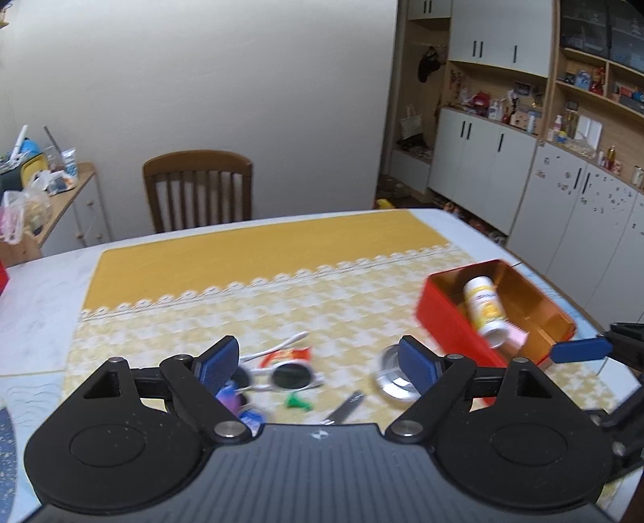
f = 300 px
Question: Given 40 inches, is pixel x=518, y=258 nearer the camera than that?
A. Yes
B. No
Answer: B

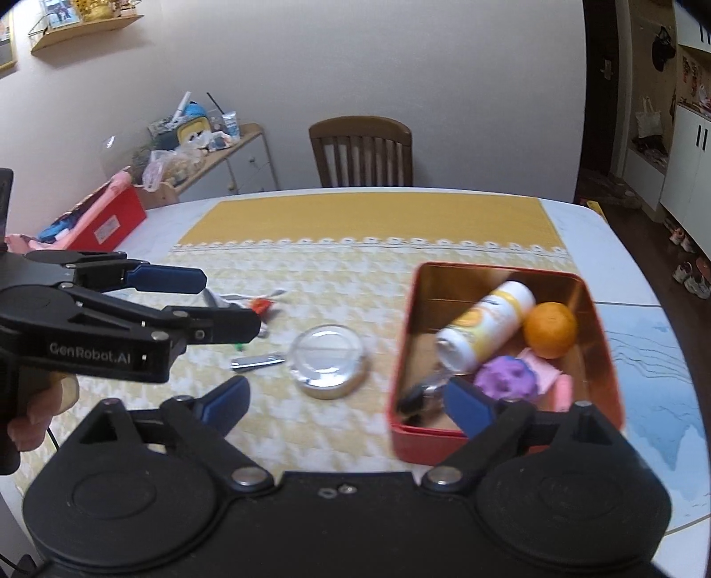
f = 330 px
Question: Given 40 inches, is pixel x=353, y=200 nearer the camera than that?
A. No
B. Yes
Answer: B

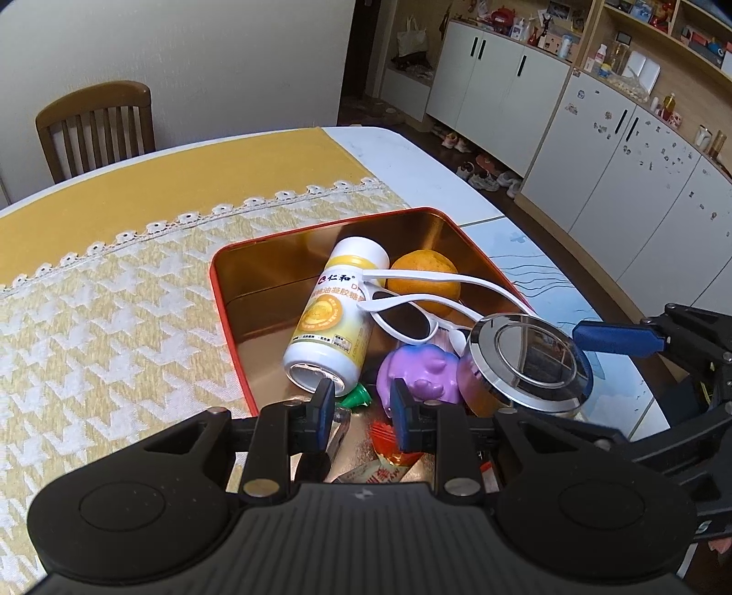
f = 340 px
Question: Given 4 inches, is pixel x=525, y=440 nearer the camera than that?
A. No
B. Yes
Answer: B

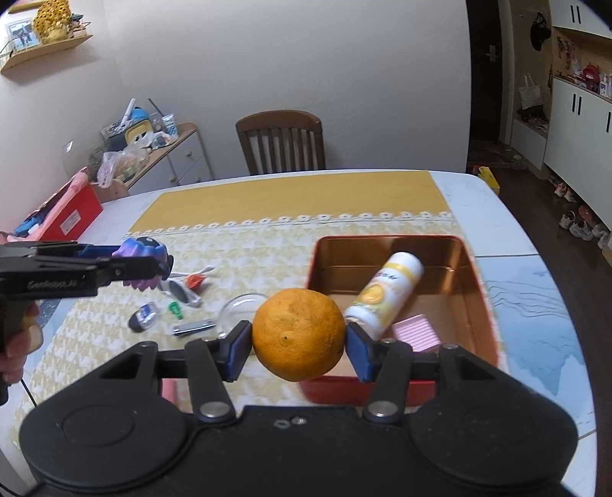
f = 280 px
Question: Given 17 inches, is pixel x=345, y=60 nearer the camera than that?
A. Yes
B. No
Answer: B

